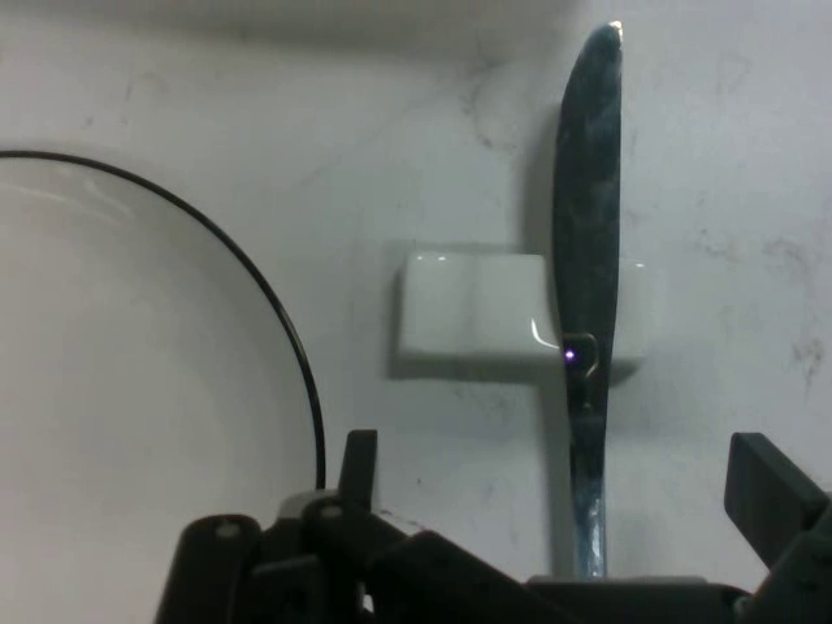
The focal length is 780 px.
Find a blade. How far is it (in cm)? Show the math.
Position in the image: (588, 168)
Edges: (558, 299), (616, 299)
Span in pixels = 616 − 558 = 58 px
Actual span ≈ 1.5 cm
Distance = focal length × actual span / span in pixels = 780 × 1.5 / 58 = 20.2 cm
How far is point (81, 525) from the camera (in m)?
0.218
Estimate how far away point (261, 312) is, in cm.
22.6
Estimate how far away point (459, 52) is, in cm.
24.4
